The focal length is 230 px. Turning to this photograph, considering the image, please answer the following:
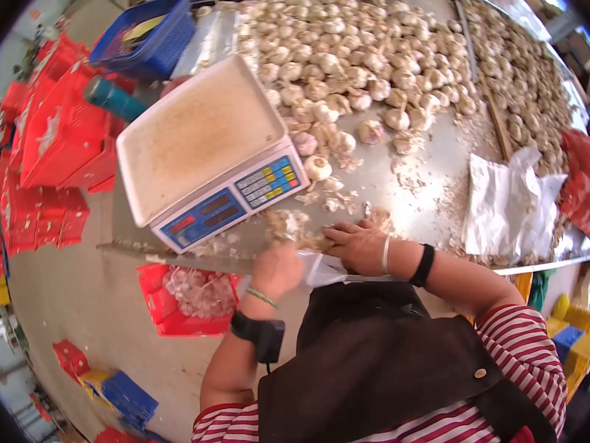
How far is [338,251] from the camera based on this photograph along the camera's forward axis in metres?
0.426

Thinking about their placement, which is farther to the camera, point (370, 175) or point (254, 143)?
point (370, 175)

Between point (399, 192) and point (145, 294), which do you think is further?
point (145, 294)

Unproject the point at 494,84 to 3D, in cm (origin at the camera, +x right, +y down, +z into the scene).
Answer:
(59.0, -40.9, 37.1)

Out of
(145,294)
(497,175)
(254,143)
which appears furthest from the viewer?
(145,294)

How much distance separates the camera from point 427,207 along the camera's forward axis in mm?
458

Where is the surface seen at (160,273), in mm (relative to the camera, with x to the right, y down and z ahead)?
(-809, 311, 1156)

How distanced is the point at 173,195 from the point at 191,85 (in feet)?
0.737

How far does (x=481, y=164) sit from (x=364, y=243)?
41.3 cm

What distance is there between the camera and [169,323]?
1.056 m

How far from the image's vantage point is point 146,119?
0.359 meters

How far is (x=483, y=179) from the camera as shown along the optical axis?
0.416m

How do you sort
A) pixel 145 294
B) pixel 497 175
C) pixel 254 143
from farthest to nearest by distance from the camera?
1. pixel 145 294
2. pixel 497 175
3. pixel 254 143

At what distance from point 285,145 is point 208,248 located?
0.908 ft

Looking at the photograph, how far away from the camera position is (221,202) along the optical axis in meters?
0.413

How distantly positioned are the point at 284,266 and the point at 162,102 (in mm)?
408

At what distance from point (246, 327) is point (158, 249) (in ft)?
1.171

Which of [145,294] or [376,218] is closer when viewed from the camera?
[376,218]

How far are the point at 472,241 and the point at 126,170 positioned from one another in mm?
808

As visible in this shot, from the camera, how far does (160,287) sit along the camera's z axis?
1.114 metres

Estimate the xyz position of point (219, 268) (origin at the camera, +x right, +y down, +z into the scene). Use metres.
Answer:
(-0.169, 0.105, 0.478)

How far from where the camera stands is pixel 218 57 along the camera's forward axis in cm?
44.8

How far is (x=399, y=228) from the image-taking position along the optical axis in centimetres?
46.4
